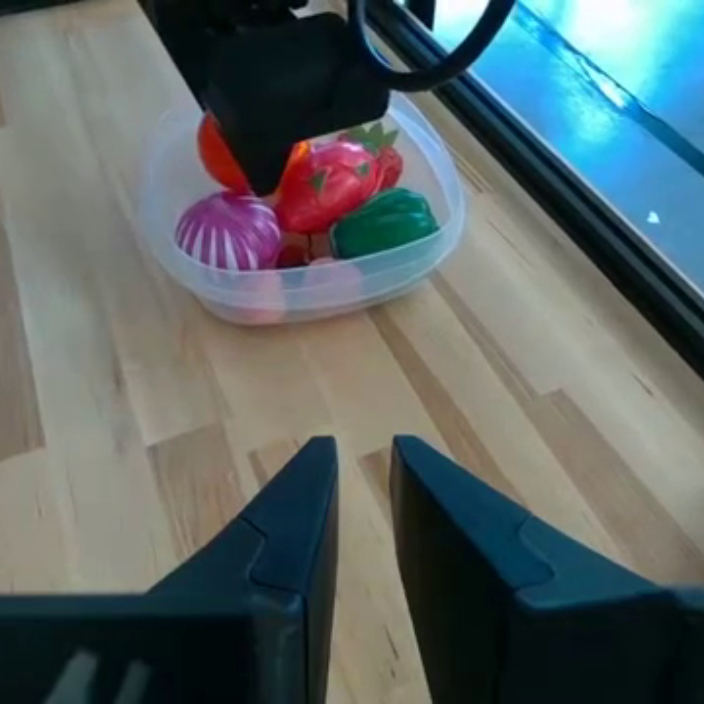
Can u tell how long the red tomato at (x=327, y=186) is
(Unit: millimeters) 63 millimeters
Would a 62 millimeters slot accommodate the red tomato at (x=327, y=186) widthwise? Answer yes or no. yes
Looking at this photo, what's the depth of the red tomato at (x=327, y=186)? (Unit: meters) 0.35 meters
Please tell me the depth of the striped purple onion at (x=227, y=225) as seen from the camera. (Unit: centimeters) 34 centimeters
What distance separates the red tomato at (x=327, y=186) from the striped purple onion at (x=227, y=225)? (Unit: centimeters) 6 centimeters
